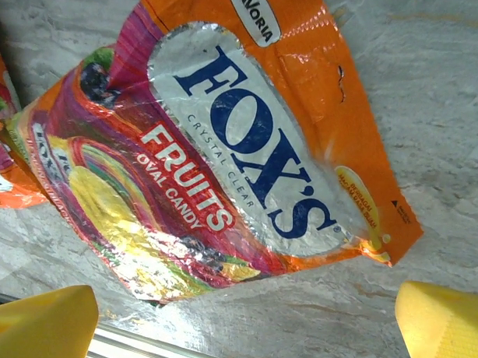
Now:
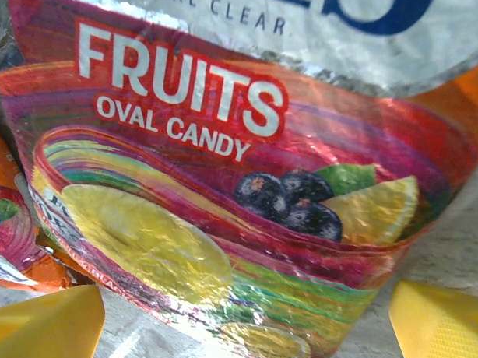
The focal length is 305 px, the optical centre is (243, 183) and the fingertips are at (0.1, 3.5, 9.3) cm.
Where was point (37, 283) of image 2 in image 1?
[14, 186]
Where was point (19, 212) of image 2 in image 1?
[5, 109]
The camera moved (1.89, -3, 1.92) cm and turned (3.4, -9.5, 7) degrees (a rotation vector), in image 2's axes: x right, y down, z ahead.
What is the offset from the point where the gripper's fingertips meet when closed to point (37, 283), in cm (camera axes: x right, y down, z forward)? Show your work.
Same point in image 1: (14, 186)
Lens distortion: small
Without the rotation = (14, 186) rotated by (-3.4, 9.5, -7) degrees = (87, 225)
Parallax in y = 225 - 283 = -58 px
Pixels from centre = 225 - 183 = 42 px
Depth = (focal length * move down - pixels from centre * move ahead) / parallax = (305 * (-3) - 42 * 1.92) / (-58) = (-915 - 80.64) / (-58) = -995.64 / (-58) = 17.2 cm
Right of the camera: about -11.8 cm
Down from the camera: about 5.7 cm
Offset = (right, down, depth) - fingertips = (-11.8, 5.7, 17.2) - (0.1, 3.5, 9.3) = (-11.9, 2.2, 7.9) cm
Between the fingers? no
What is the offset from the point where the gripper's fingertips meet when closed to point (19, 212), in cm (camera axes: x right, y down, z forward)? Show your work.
Same point in image 1: (5, 109)
Lens distortion: small
Without the rotation = (5, 109) rotated by (-3.4, 9.5, -7) degrees = (74, 158)
Parallax in x = 74 - 19 = 55 px
Pixels from centre = 74 - 243 = -169 px
Depth = (focal length * move right - pixels from centre * move ahead) / parallax = (305 * 1.89 - (-169) * 1.92) / 55 = (576.45 - (-324.48)) / 55 = 900.93 / 55 = 16.4 cm
Right of the camera: about -12.2 cm
Down from the camera: about 1.6 cm
Offset = (right, down, depth) - fingertips = (-12.2, 1.6, 16.4) - (0.1, 3.5, 9.3) = (-12.3, -1.9, 7.1) cm
Between the fingers? no
